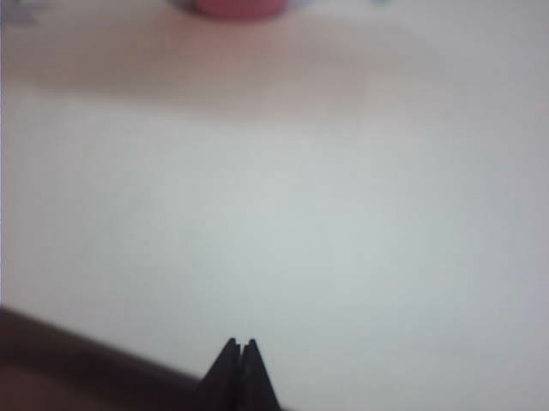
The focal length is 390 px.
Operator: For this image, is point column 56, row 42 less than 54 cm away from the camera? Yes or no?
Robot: yes
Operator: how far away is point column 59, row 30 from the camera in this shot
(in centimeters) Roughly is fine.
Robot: 32
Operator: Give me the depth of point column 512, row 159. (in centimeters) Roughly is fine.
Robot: 23
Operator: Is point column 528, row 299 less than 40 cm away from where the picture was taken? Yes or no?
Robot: yes
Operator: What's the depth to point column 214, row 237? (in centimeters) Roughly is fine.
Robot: 20
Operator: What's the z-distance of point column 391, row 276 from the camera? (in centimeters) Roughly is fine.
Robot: 18
